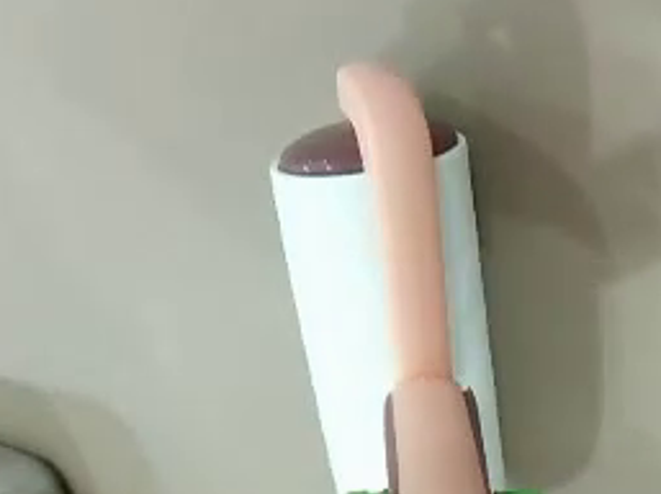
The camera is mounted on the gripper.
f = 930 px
the spot at pixel <88, 469> z distance from camera - 415 millimeters.
the roller at <376, 289> distance from the spot at pixel <654, 284> - 63 millimeters.
distant one of the spot at pixel <654, 284>, the spot at pixel <423, 410> - The spot at pixel <654, 284>.
the roller at <376, 289> distance to camera - 204 millimeters.
the spot at pixel <57, 276> depth estimate - 370 millimeters.
the spot at pixel <397, 492>-to-spot at pixel <235, 461> depth gap - 183 millimeters.
